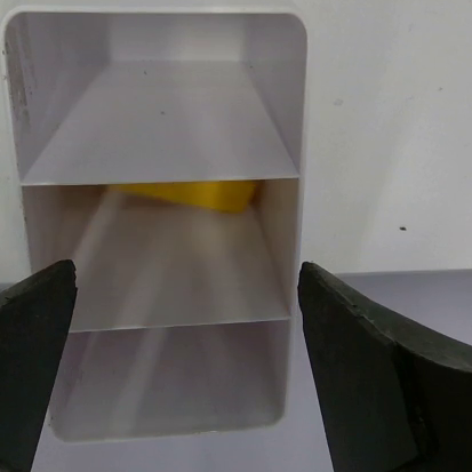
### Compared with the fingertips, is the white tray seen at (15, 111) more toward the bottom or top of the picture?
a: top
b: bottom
a: top

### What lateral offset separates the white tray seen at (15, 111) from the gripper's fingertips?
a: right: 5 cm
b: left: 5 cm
b: left: 5 cm

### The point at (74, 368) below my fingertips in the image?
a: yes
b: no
a: yes

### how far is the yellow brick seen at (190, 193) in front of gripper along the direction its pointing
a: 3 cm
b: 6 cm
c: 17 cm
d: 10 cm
b: 6 cm

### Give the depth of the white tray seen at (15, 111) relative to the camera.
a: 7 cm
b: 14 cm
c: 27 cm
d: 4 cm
b: 14 cm

